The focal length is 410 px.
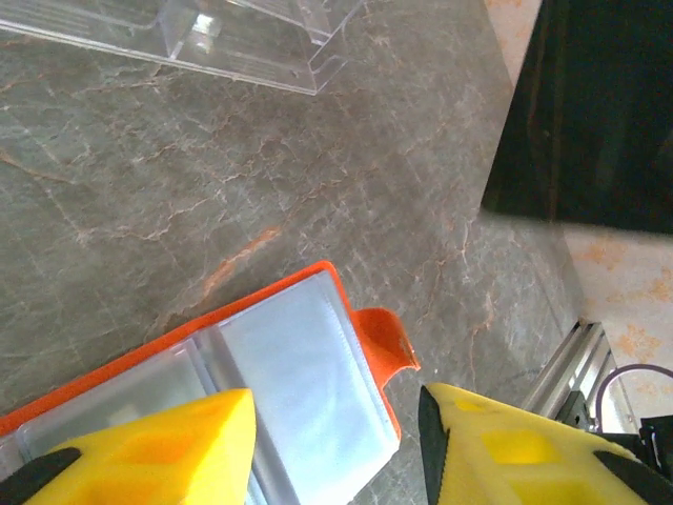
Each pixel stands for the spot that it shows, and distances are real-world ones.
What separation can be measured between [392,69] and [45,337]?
314 mm

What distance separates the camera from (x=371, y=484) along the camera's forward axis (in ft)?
0.70

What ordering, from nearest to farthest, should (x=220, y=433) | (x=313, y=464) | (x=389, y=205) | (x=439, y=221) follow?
(x=220, y=433) < (x=313, y=464) < (x=389, y=205) < (x=439, y=221)

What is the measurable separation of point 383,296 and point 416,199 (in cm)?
9.6

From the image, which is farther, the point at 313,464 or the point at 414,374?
the point at 414,374

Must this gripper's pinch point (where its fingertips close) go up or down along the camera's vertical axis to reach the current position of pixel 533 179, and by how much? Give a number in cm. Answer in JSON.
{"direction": "up", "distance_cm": 5.0}

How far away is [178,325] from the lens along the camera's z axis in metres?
0.16

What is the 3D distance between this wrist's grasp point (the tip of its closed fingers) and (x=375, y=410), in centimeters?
10.4

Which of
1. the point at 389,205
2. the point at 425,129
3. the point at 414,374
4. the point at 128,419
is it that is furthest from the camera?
the point at 425,129

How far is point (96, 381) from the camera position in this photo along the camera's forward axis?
0.441 feet

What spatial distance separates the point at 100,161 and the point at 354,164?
0.517 feet

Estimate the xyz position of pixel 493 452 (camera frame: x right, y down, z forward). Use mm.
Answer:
(28, 34, 70)

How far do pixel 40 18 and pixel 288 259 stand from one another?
13.8cm

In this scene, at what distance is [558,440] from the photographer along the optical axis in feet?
0.21

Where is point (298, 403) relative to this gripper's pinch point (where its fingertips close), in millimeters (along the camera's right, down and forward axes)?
(-15, 28, 80)

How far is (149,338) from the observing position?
15.4 cm

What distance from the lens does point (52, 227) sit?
0.14 meters

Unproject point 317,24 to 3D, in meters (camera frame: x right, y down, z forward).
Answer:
(-0.008, -0.131, 0.235)

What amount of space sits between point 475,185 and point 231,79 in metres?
0.28

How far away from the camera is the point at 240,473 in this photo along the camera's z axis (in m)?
0.08

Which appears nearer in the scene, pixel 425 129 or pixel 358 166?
pixel 358 166

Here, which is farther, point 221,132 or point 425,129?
point 425,129

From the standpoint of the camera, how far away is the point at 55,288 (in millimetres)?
136

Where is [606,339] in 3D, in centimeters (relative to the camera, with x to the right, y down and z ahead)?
(41.2, 12.9, 61.5)

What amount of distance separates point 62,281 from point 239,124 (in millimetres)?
112

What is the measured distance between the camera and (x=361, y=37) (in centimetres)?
32.0

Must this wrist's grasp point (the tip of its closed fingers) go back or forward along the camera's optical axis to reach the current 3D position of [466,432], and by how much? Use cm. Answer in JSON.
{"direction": "back", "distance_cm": 2.6}
